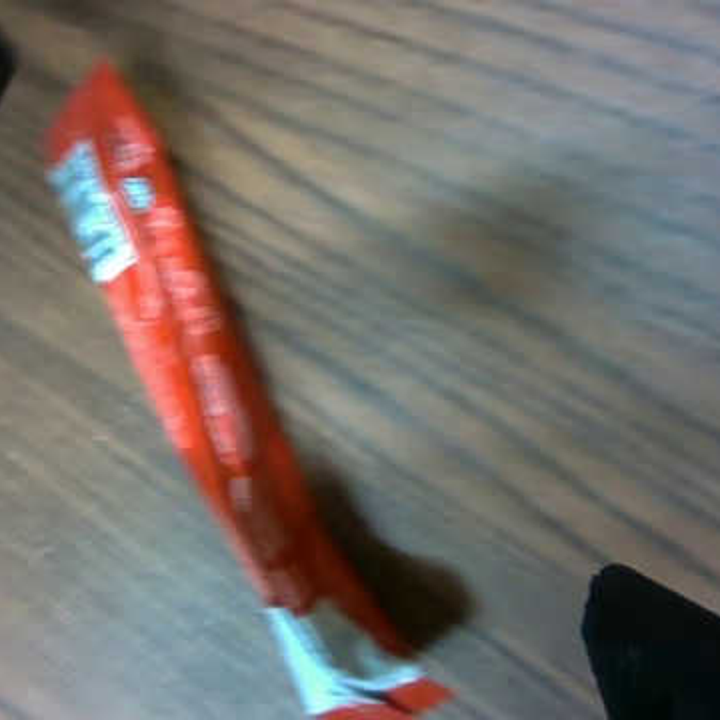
<question>What's the left-right, up-down, front-back correction to get the jaws on the red packet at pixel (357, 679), in inches?</question>
<answer>That's 0.6 inches right, 1.5 inches down and 0.7 inches forward.</answer>
